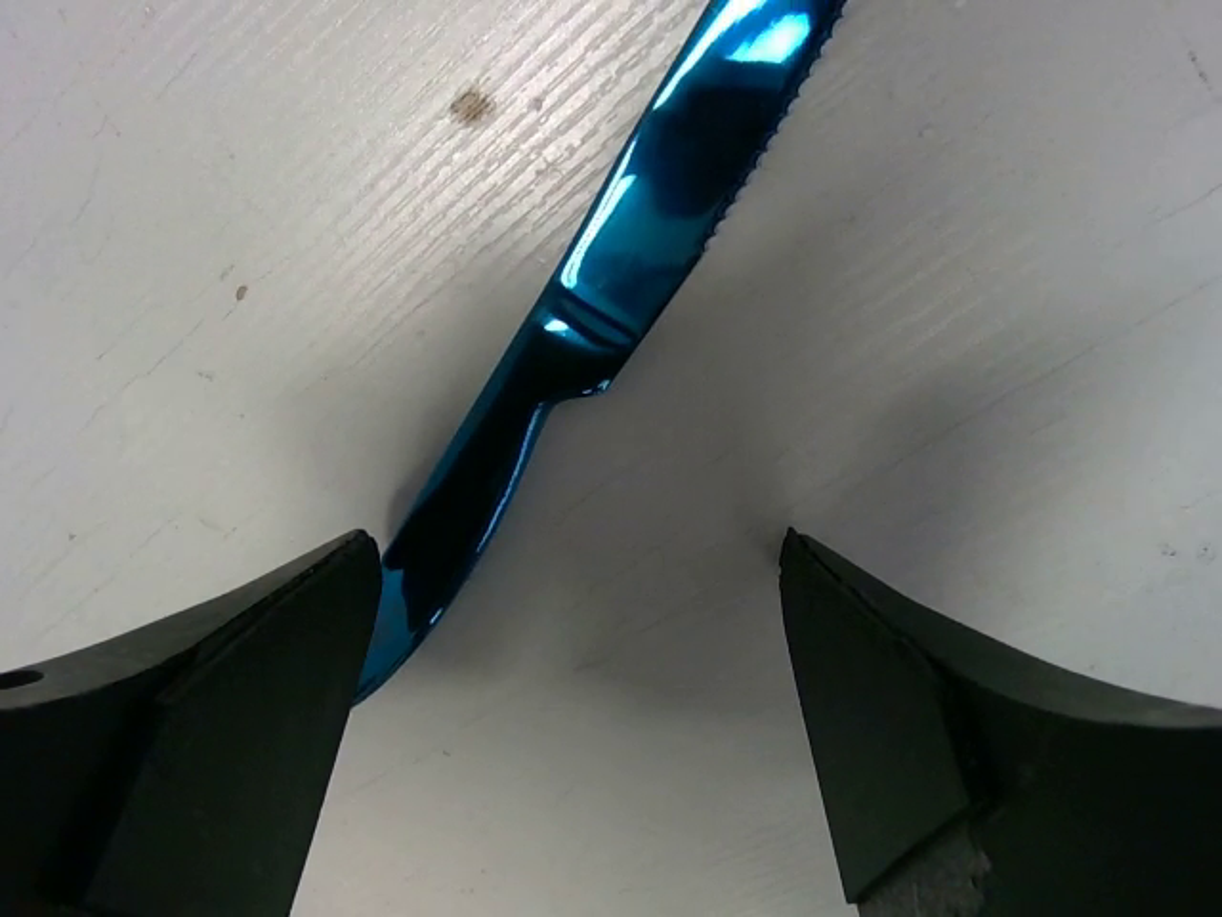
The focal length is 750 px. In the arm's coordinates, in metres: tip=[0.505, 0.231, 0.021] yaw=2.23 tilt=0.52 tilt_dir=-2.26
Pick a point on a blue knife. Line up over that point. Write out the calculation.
Blue knife: pixel (697, 142)
Where the gripper would land: (583, 542)
Gap right in the image ≈ 0.020 m
Gap up in the image ≈ 0.075 m
Image right, in the arm's axes = (cos(yaw), sin(yaw)) = (cos(2.23), sin(2.23)) = (-0.612, 0.790)
Image up, in the arm's axes = (-sin(yaw), cos(yaw)) = (-0.790, -0.612)
Move = gap right * image right + gap up * image up = 0.020 * (-0.612, 0.790) + 0.075 * (-0.790, -0.612) = (-0.071, -0.030) m
New position = tip + move = (0.505, 0.231) + (-0.071, -0.030) = (0.434, 0.201) m
Distance to move = sqrt((-0.071)^2 + (-0.030)^2) = 0.077 m
Lined up to begin with (within 0.02 m)? 0.077 >= 0.02, so no
